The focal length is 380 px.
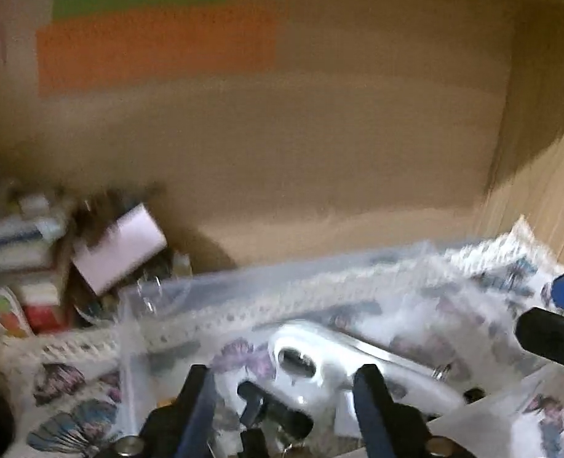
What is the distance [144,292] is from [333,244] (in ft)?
0.812

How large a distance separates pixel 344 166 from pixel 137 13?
25.5cm

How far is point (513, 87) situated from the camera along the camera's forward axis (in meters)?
0.407

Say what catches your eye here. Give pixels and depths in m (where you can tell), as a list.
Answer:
- clear plastic bin (138, 313)
- wooden back wall (286, 141): 0.361 m

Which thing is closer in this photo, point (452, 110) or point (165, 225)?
point (165, 225)

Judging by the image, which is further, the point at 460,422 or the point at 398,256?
the point at 398,256

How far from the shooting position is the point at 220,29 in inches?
11.40

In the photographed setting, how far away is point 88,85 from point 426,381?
1.141ft

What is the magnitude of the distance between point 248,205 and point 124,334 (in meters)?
0.200

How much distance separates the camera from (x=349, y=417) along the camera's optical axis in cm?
23.8

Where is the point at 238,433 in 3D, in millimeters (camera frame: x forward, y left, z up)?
(226, 30, -136)

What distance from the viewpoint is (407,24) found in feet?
1.109

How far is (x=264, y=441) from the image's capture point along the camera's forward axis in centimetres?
21.2

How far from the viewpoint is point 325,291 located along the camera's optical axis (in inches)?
14.04

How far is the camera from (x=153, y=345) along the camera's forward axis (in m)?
0.273

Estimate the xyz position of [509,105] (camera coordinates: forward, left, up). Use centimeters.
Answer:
(41.9, -29.8, 17.4)

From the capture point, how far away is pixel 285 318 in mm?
332

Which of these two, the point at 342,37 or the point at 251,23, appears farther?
the point at 342,37
